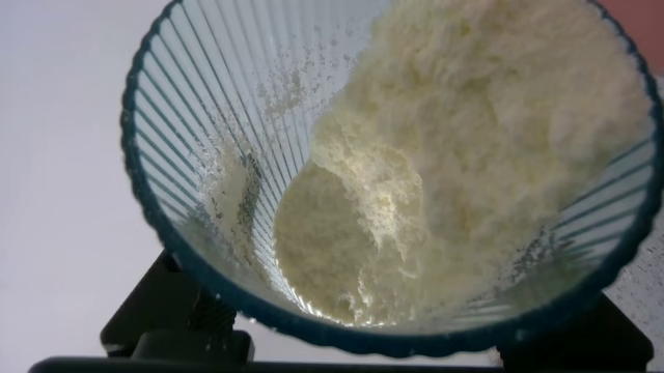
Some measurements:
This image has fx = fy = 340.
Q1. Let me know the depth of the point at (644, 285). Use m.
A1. About 0.251 m.

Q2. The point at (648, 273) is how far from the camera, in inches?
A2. Somewhere near 9.4 in.

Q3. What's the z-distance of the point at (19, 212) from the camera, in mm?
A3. That's 393 mm.

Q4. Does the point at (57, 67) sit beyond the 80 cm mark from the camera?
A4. no

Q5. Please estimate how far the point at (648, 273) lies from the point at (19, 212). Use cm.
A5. It's about 61.6 cm.

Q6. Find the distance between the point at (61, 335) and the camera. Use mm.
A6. It's 403 mm away.

